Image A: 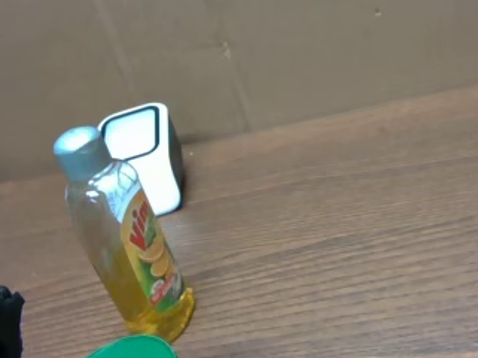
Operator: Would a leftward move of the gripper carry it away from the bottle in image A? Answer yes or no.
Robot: no
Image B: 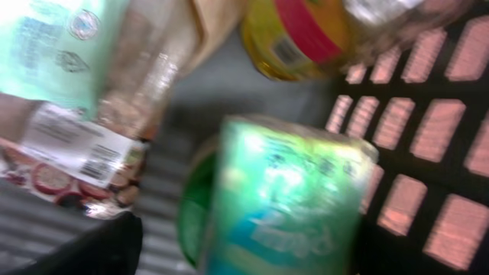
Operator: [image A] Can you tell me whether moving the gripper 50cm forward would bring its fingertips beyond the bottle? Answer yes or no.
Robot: yes
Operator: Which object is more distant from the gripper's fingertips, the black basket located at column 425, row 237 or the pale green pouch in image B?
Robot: pale green pouch
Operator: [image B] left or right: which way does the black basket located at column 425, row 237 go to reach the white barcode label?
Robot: left
